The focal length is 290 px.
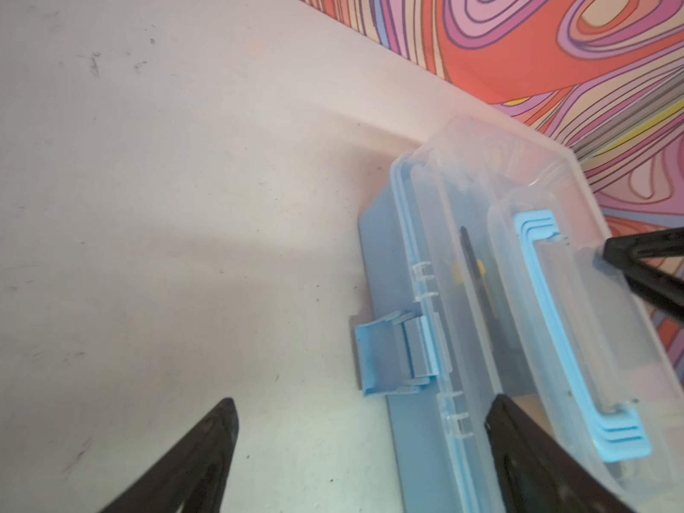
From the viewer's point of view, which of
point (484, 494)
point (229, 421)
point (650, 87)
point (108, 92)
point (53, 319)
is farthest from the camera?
point (650, 87)

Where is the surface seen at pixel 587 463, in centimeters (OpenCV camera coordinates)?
(10.5, 8.3, 11.6)

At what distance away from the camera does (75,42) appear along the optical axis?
22.2cm

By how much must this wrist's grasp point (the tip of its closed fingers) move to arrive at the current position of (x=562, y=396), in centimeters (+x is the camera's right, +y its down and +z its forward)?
(9.5, 1.0, 3.0)

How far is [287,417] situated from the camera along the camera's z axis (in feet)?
0.618

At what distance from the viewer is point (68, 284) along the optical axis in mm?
169

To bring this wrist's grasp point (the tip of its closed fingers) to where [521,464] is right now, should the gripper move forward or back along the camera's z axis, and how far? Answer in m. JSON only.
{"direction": "back", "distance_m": 0.026}

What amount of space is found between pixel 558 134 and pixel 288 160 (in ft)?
2.259

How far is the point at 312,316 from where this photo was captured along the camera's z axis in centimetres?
22.0

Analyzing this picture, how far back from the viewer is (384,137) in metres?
0.338

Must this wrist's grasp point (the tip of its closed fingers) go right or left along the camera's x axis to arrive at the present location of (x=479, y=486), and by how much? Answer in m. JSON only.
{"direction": "right", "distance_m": 0.062}

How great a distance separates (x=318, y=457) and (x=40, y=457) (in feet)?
0.442

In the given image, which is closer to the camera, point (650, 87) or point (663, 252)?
point (663, 252)

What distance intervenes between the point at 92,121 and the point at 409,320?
0.813 ft

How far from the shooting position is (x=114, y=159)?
0.666ft

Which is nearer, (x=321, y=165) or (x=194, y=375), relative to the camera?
(x=194, y=375)

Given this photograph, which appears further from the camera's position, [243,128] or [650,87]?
[650,87]

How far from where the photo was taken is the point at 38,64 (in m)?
0.206

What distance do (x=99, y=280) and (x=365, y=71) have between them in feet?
1.167

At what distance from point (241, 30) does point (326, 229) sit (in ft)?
0.728

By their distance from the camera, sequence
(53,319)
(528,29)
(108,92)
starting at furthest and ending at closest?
(528,29) → (108,92) → (53,319)

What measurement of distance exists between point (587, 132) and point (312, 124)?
708 millimetres

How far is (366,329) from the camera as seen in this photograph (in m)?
0.222

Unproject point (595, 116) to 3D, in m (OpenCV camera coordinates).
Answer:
(0.563, -0.290, 0.592)

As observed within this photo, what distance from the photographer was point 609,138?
60.7 cm

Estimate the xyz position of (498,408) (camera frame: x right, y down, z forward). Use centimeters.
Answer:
(4.7, 4.3, 8.3)

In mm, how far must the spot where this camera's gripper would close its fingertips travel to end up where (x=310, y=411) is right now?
114
